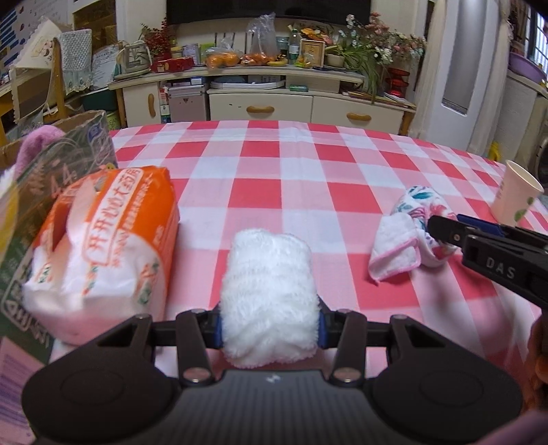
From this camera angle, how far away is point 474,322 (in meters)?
0.15

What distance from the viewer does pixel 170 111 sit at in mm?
1184

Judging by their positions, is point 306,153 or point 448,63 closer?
point 306,153

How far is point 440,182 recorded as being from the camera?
30.7 centimetres

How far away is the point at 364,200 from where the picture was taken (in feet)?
0.86

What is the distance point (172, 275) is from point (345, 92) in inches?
53.49

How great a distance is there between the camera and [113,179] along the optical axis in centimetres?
14.2

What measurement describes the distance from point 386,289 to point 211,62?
1.29 m

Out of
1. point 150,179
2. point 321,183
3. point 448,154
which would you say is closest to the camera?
point 150,179

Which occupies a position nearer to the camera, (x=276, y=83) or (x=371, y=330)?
(x=371, y=330)

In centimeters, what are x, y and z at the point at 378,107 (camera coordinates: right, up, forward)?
(58.0, 71.9, 117.3)

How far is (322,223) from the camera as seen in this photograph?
232 mm

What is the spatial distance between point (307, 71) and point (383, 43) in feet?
1.76

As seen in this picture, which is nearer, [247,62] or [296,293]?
[296,293]

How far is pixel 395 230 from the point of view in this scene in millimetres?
175

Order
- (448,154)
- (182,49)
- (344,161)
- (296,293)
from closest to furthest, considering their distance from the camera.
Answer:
(296,293)
(344,161)
(448,154)
(182,49)

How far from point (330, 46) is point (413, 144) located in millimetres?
1178

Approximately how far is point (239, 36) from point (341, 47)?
60.4 cm

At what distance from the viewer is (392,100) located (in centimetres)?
116.0

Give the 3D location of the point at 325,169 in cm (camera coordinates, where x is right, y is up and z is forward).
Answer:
(6.7, 8.7, 30.6)

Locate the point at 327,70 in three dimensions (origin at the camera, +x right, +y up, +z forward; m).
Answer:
(0.289, 0.891, 1.104)

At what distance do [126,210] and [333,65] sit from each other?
1.43 m

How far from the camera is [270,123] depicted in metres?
0.42
